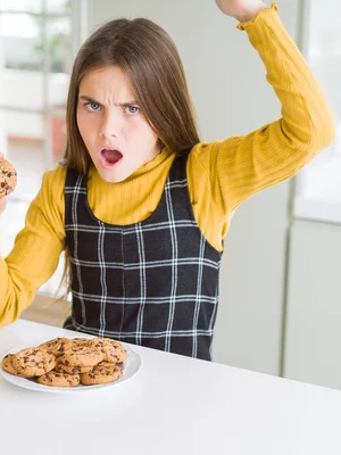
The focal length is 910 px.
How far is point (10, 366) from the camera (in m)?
1.310
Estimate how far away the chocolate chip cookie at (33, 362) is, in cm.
128.4
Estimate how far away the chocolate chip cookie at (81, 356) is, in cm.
129.5
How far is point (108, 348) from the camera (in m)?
1.340
